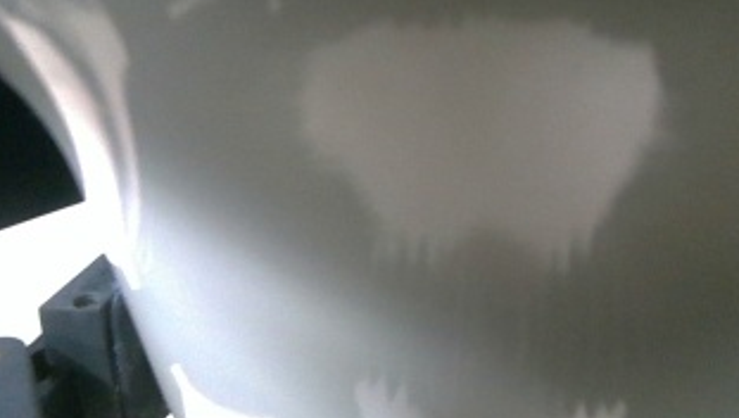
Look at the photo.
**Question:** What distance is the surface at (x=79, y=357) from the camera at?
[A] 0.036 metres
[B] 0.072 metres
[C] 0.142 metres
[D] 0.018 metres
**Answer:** B

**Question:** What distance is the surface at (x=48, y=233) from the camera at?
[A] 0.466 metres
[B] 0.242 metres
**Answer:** A

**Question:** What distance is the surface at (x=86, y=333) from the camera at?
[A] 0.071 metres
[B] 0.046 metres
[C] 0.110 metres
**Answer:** A

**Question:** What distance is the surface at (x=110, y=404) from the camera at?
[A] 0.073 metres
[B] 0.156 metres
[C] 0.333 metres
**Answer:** A

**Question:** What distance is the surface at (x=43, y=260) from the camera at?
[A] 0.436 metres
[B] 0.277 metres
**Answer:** A

